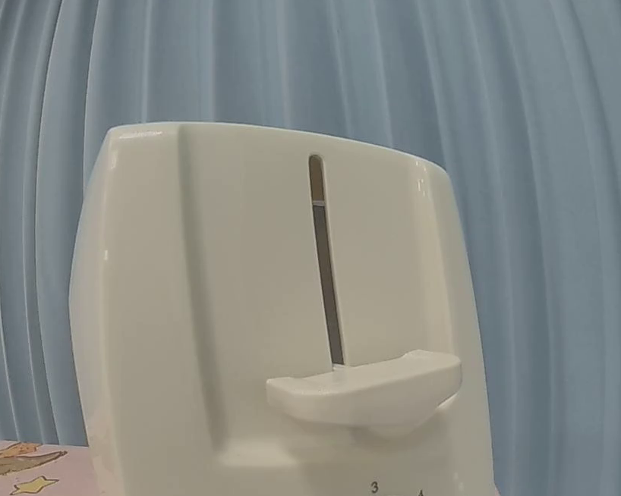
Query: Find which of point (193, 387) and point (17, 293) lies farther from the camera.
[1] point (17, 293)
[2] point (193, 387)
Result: 1
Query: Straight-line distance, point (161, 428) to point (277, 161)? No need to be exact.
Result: 3 inches.
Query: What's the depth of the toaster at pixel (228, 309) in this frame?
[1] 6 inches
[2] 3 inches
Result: 2
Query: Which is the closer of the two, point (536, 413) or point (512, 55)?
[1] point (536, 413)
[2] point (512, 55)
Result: 1
